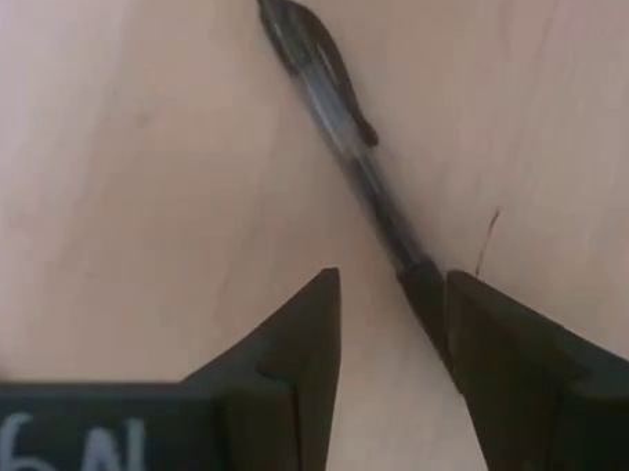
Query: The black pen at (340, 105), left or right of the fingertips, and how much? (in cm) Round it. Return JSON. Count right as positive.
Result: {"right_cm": -1}
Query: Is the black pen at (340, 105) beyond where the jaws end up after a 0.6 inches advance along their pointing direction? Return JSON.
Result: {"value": true}
